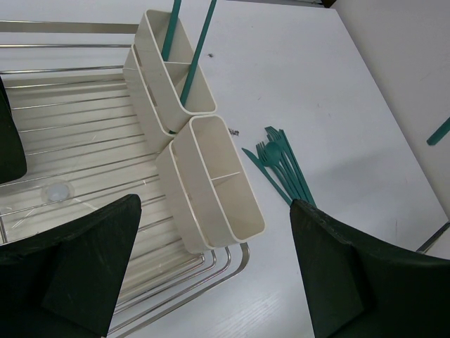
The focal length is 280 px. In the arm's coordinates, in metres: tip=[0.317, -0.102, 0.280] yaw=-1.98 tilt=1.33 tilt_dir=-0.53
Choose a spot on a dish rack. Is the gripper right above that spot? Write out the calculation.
Dish rack: at (89, 155)
Spot straight below the gripper: (136, 254)
Error right in the image ≈ -0.080 m
Error up in the image ≈ 0.123 m
Image right, in the arm's axes = (cos(yaw), sin(yaw)) = (cos(-1.98), sin(-1.98)) = (-0.398, -0.917)
Image up, in the arm's axes = (-sin(yaw), cos(yaw)) = (0.917, -0.398)
Move = error right * image right + error up * image up = -0.080 * (-0.398, -0.917) + 0.123 * (0.917, -0.398) = (0.145, 0.024) m
Target = tip + move = (0.317, -0.102) + (0.145, 0.024) = (0.462, -0.078) m
Distance to move = sqrt(0.145^2 + 0.024^2) = 0.147 m
Lined up (within 0.02 m)? 0.147 >= 0.02, so no
